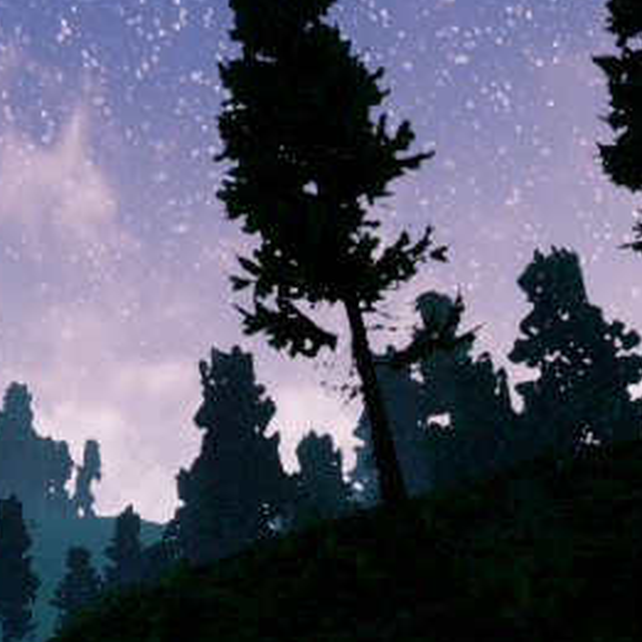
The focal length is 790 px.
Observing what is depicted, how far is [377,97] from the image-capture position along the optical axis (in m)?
19.3

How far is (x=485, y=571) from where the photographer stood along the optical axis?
10.9 metres

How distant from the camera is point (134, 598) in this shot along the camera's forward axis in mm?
12902

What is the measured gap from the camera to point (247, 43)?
21292 mm

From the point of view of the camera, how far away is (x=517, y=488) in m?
13.5
